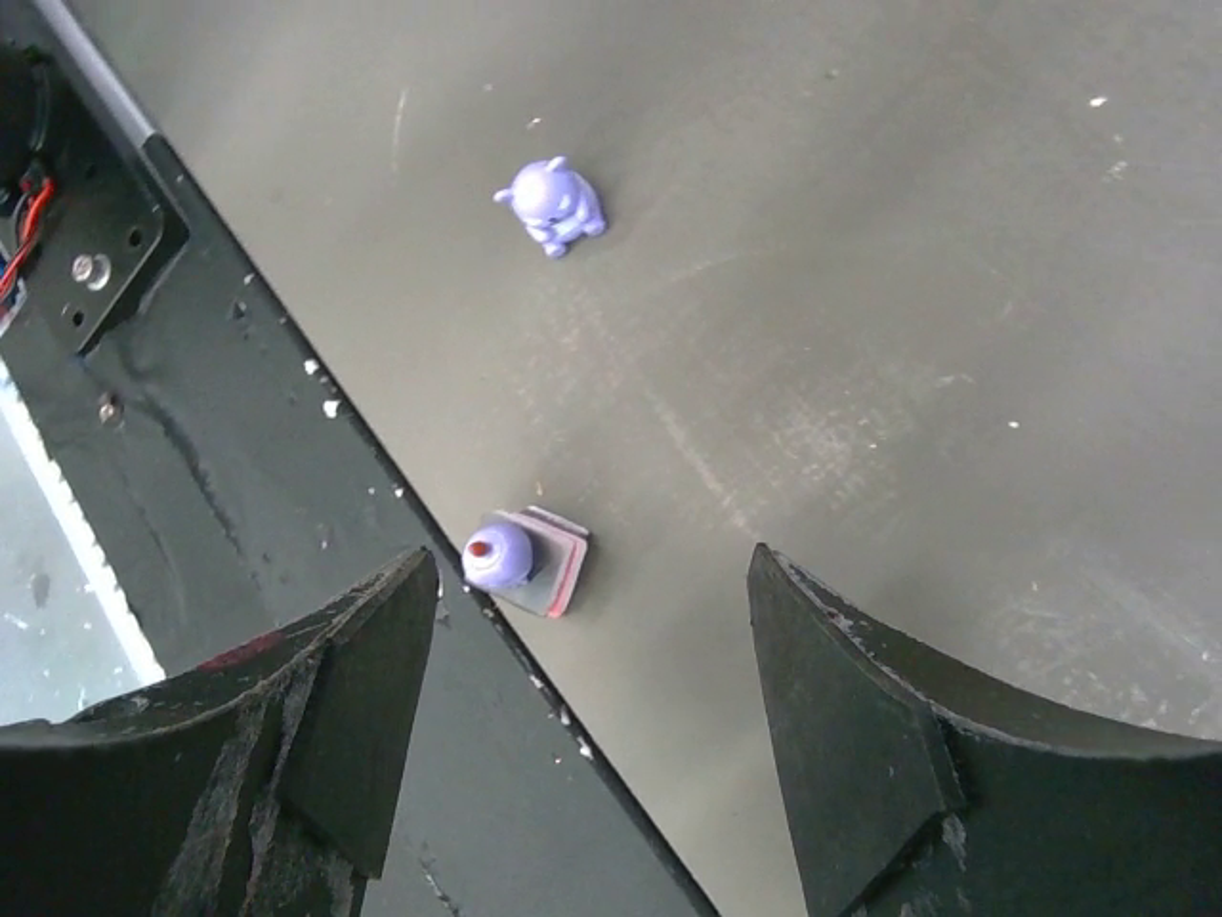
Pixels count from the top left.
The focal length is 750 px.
[request] Before I pick it up, is the small purple figurine at (554, 201) wider than 1.2 cm? (yes/no)
[reply] yes
